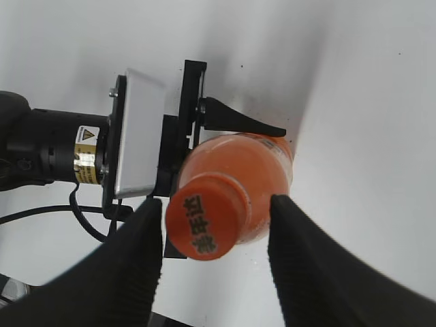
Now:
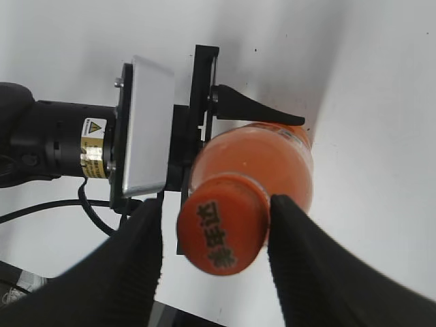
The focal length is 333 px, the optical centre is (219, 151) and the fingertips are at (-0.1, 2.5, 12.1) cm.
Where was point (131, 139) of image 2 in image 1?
[124, 145]
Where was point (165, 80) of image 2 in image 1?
[157, 91]
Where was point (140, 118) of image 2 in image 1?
[133, 124]
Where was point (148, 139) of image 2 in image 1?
[139, 145]
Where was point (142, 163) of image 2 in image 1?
[134, 166]
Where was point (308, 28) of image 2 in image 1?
[291, 46]
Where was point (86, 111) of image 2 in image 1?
[81, 119]
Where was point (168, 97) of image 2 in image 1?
[159, 108]
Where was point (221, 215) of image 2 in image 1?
[204, 207]
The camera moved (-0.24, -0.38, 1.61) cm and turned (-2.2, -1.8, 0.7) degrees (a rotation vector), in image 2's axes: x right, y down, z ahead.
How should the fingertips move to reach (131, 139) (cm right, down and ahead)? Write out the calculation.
Match in image 1: (124, 145)
Lens distortion: small
Corrected for the turn = (124, 145) rotated by (2.2, 1.8, -0.7) degrees = (135, 133)
Shift in y = 133 - 139 = -6 px, too small to triangulate
Depth by eye ≈ 16.6 cm
Right of the camera = (x - centre x) × depth / focal length = (131 - 219) × 16.6 / 333 = -4.4 cm
Down from the camera = (y - centre y) × depth / focal length = (139 - 151) × 16.6 / 333 = -0.6 cm
Offset = (right, down, depth) - fingertips = (-4.4, -0.6, 16.6) - (-0.1, 2.5, 12.1) = (-4.3, -3.1, 4.5) cm
Between the fingers? no
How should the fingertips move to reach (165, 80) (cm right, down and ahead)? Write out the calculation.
Match in image 1: (157, 91)
Lens distortion: small
Corrected for the turn = (157, 91) rotated by (2.2, 1.8, -0.7) degrees = (167, 79)
Shift in x = 167 - 165 = 2 px, too small to triangulate
Depth by eye ≈ 17.2 cm
Right of the camera = (x - centre x) × depth / focal length = (165 - 219) × 17.2 / 333 = -2.8 cm
Down from the camera = (y - centre y) × depth / focal length = (80 - 151) × 17.2 / 333 = -3.7 cm
Offset = (right, down, depth) - fingertips = (-2.8, -3.7, 17.2) - (-0.1, 2.5, 12.1) = (-2.7, -6.2, 5.1) cm
Between the fingers? no
